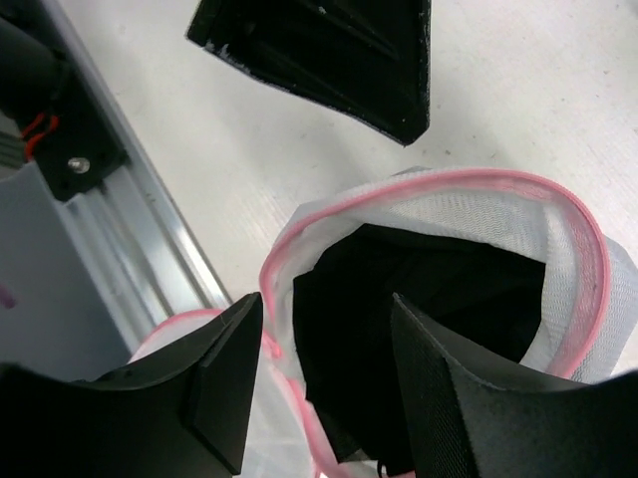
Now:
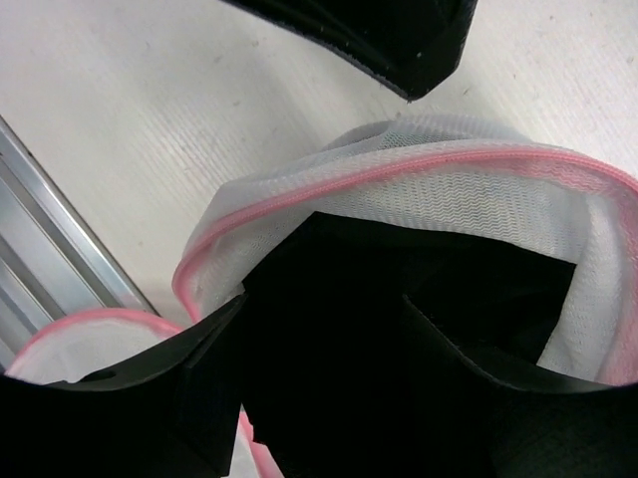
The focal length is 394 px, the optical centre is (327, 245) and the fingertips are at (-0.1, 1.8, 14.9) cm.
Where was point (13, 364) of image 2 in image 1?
[138, 349]
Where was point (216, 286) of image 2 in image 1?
[288, 279]
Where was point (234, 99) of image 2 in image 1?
[313, 163]
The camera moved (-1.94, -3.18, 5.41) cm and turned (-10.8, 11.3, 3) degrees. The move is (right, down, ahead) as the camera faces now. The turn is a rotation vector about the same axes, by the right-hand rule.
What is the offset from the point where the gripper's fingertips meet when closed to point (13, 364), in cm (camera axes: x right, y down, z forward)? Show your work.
Match in image 1: (138, 349)
Lens distortion: small
Without the rotation = (138, 349) rotated by (10.8, -11.3, -3) degrees = (45, 293)
Parallax in y = 293 − 364 = -71 px
Pixels from centre = 293 − 245 = 48 px
Depth = (focal length × move down − pixels from centre × move ahead) ÷ parallax = (394 × (-3.18) − 48 × 5.41) ÷ (-71) = (-1252.92 − 259.68) ÷ (-71) = -1512.6 ÷ (-71) = 21.3 cm
Right of the camera ≈ -17.2 cm
Down from the camera ≈ 6.6 cm
Offset = (right, down, depth) − fingertips = (-17.2, 6.6, 21.3) − (-0.1, 1.8, 14.9) = (-17.1, 4.8, 6.4) cm
Between the fingers? no
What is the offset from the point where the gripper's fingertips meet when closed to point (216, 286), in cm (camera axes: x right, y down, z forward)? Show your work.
Match in image 1: (288, 279)
Lens distortion: small
Without the rotation = (288, 279) rotated by (10.8, -11.3, -3) degrees = (207, 208)
Parallax in y = 208 − 286 = -78 px
Pixels from centre = 208 − 245 = -37 px
Depth = (focal length × move down − pixels from centre × move ahead) ÷ parallax = (394 × (-3.18) − (-37) × 5.41) ÷ (-78) = (-1252.92 − (-200.17)) ÷ (-78) = -1052.75 ÷ (-78) = 13.5 cm
Right of the camera = (x − centre x) × depth ÷ focal length = (216 − 327) × 13.5 ÷ 394 = -3.8 cm
Down from the camera = (y − centre y) × depth ÷ focal length = (286 − 245) × 13.5 ÷ 394 = 1.4 cm
Offset = (right, down, depth) − fingertips = (-3.8, 1.4, 13.5) − (-0.1, 1.8, 14.9) = (-3.7, -0.4, -1.4) cm
Between the fingers? maybe
